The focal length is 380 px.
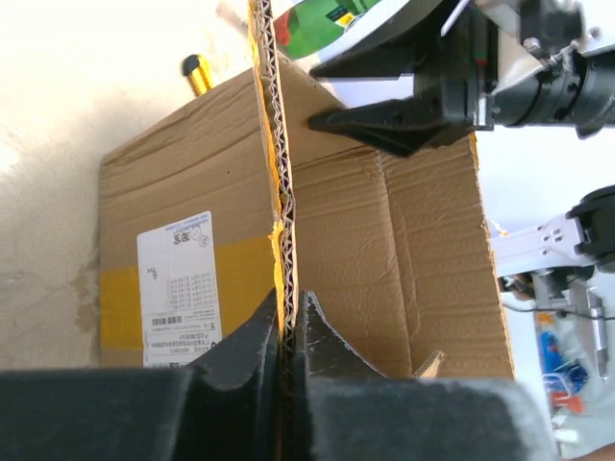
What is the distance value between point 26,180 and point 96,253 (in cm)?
6.5

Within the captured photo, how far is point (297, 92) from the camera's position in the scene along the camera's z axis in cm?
24.3

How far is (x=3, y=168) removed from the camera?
23.4cm

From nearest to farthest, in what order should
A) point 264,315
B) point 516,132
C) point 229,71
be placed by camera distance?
point 264,315
point 229,71
point 516,132

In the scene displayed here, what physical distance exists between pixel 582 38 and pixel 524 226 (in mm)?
809

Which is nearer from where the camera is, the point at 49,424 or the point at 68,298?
the point at 49,424

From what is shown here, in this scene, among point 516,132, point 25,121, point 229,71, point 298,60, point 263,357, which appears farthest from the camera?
point 516,132

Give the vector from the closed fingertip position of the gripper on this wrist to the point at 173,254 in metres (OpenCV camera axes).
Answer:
(-0.072, -0.012, 0.066)

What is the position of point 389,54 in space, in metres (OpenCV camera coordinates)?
(0.050, -0.118, 0.246)

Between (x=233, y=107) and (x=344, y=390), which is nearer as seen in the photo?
(x=344, y=390)

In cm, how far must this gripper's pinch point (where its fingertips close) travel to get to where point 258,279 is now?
3.1

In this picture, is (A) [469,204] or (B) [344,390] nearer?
(B) [344,390]

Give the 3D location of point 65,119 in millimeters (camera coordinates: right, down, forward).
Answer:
(-183, -84, 273)

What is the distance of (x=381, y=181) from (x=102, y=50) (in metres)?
0.26

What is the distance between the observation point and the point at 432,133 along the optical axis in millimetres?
240

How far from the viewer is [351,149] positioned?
33.7cm

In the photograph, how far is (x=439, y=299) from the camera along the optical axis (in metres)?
0.30

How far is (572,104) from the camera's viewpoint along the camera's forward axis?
224mm

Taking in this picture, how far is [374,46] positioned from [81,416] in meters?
0.26

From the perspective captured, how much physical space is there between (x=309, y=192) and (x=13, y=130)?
0.743ft

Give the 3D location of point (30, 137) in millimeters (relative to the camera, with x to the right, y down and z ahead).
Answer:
(-192, -65, 250)

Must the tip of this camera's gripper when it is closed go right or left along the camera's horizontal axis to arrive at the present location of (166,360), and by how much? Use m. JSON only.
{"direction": "left", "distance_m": 0.074}

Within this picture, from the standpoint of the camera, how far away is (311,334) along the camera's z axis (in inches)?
3.71

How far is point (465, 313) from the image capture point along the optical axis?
0.29m

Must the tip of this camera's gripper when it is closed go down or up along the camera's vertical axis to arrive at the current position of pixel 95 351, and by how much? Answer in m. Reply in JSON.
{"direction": "down", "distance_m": 0.059}

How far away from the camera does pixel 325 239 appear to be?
1.153 ft

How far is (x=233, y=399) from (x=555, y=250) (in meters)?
0.54
